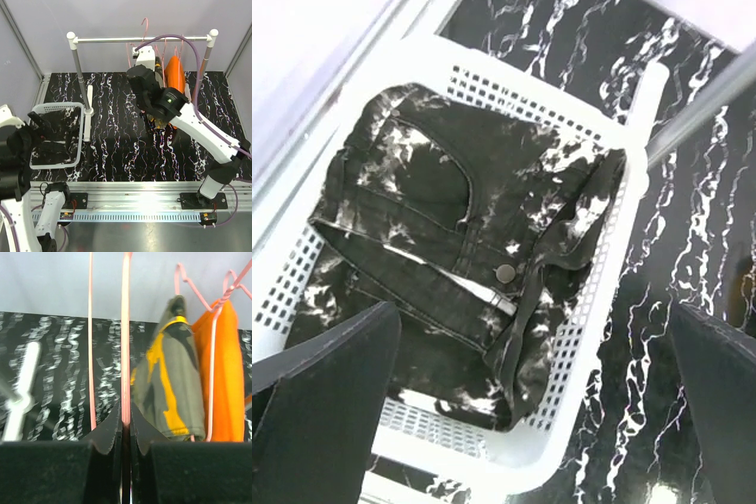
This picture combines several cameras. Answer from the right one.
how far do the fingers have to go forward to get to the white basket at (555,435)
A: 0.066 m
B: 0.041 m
B
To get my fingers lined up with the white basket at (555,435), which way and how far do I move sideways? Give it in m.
right by 0.010 m
